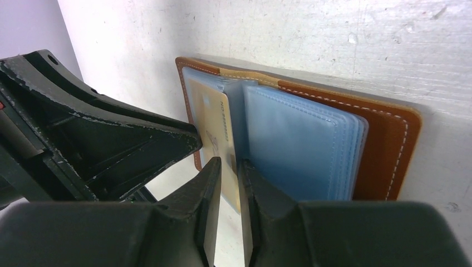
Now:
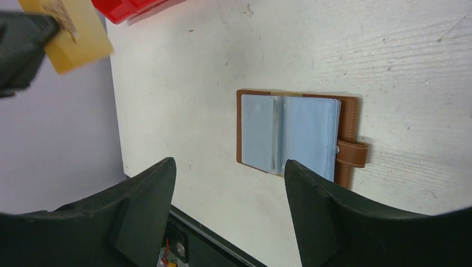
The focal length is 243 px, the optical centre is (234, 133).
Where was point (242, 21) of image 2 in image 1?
out of view
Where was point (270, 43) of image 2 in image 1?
out of view
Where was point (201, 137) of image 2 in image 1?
hidden
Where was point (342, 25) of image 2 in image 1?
out of view
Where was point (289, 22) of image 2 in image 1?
out of view
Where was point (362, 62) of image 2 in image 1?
out of view
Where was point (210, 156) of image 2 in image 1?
hidden
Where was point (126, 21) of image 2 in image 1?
out of view
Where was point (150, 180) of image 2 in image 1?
on the gripper
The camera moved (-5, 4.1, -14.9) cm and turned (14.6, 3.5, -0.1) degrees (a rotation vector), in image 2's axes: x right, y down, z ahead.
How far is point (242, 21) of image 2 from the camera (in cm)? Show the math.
Match in image 1: out of view, so can't triangulate
Depth by eye: about 31.1 cm
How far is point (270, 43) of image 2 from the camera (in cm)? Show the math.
Match in image 1: out of view, so can't triangulate
Depth by eye: about 28.6 cm
